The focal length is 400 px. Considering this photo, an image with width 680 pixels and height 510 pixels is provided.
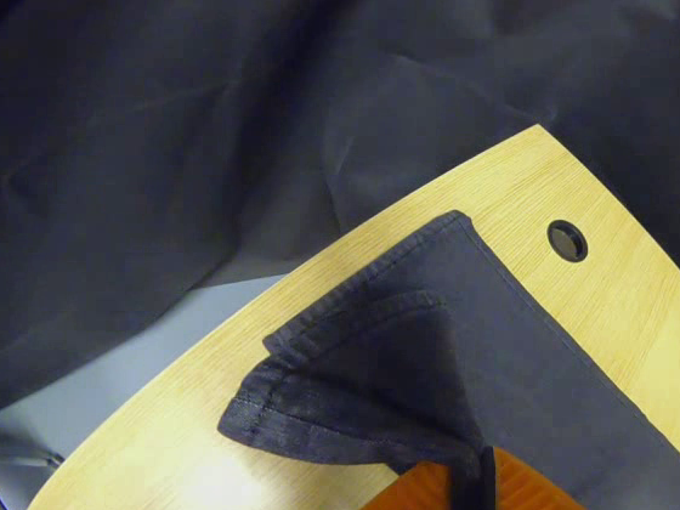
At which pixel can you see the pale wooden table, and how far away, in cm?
[669,330], 33.2 cm

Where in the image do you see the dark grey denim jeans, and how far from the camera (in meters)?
[475, 367], 0.281 meters

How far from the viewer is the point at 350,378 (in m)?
0.26

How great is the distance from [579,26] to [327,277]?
1.643 feet

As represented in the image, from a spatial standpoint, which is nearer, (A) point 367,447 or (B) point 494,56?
(A) point 367,447

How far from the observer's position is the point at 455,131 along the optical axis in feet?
2.11

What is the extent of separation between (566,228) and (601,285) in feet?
0.28

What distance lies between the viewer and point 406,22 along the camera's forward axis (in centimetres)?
52.6

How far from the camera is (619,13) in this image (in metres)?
0.32

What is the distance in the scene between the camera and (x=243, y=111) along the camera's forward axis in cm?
58.4

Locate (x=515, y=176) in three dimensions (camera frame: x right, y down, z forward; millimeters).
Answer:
(194, -107, 405)

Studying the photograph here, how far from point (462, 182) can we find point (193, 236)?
0.61 metres

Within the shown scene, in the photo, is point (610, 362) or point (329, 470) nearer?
point (329, 470)

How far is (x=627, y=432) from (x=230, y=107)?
0.70 m

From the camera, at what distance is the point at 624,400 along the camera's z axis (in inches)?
10.89

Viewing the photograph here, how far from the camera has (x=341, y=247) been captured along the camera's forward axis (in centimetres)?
32.1

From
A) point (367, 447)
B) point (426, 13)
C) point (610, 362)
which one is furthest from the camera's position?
point (426, 13)

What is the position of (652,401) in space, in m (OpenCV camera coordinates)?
(0.317, 0.176, 0.281)

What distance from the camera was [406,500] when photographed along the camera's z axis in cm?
9.6
